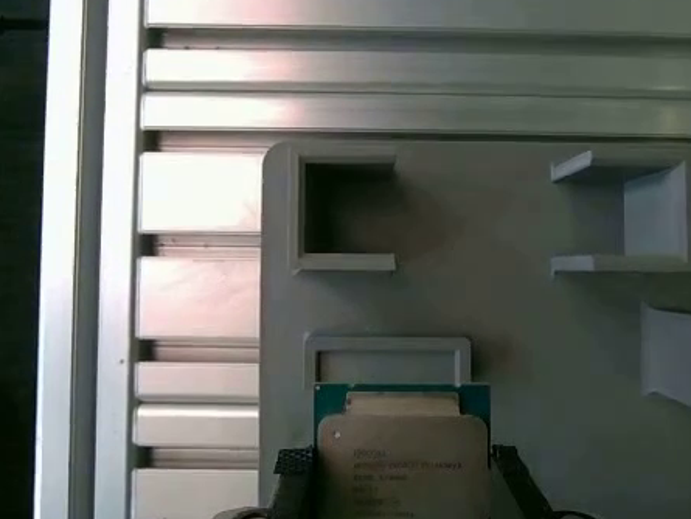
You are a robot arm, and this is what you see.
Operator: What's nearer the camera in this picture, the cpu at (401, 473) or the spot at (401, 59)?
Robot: cpu at (401, 473)
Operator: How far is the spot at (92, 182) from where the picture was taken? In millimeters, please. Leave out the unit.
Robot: 238
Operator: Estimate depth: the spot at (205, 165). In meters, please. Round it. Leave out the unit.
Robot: 0.24
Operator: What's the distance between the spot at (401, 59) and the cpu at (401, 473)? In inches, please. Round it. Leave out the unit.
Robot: 6
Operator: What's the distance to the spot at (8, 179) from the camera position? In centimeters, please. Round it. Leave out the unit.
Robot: 109
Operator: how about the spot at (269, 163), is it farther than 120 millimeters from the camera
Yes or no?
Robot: Yes.
